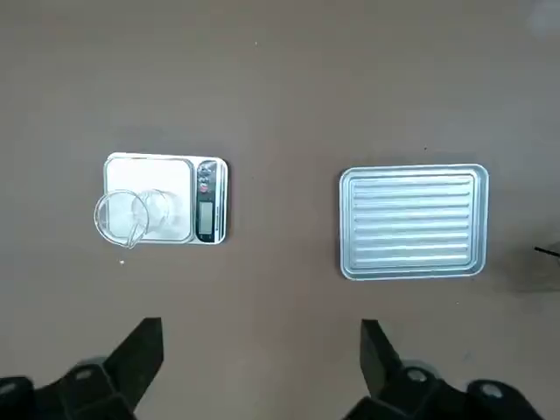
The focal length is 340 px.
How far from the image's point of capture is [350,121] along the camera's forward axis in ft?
1.892

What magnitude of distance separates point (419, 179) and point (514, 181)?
6.62 inches

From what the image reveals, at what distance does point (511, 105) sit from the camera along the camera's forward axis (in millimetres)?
573

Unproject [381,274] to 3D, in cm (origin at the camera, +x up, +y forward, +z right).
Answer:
(-10.6, 60.2, 17.8)

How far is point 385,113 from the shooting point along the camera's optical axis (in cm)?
57.5

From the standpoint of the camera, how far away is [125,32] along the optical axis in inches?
21.94

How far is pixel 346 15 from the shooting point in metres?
0.555

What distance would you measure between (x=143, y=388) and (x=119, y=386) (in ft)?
0.053

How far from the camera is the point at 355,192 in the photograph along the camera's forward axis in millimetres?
582

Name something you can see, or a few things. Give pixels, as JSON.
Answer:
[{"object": "clear glass vessel", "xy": [122, 217]}]

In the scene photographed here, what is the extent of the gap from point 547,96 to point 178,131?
0.630 metres

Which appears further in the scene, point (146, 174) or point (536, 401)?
point (536, 401)

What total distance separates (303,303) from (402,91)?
1.335 feet

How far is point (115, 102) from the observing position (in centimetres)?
57.1

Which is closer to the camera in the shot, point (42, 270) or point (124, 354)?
point (124, 354)

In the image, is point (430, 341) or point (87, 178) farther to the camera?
point (430, 341)

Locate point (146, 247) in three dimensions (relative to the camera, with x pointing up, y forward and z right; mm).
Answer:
(-57, 601, -239)

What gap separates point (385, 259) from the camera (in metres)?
0.604
